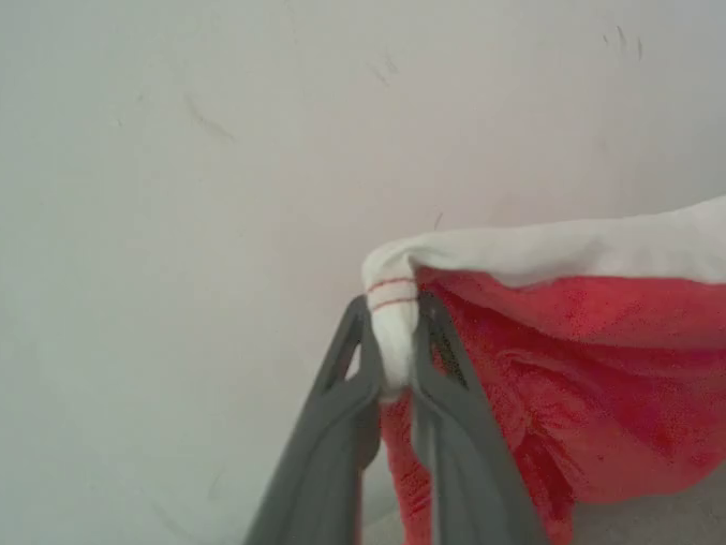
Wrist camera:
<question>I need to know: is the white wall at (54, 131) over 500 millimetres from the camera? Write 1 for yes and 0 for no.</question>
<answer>0</answer>
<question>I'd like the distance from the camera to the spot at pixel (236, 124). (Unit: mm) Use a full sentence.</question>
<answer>The photo places the spot at pixel (236, 124) at a depth of 273 millimetres.</answer>
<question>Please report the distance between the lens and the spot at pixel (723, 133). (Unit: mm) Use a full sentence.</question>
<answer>The camera is separated from the spot at pixel (723, 133) by 395 millimetres.</answer>
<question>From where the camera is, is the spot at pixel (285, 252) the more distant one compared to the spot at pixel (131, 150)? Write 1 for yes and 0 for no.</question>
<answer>1</answer>
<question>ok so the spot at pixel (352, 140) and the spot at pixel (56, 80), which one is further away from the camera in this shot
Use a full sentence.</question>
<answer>Of the spot at pixel (352, 140) and the spot at pixel (56, 80), the camera is farther from the spot at pixel (352, 140).</answer>
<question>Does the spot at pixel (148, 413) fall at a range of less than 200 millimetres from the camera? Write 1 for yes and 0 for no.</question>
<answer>0</answer>
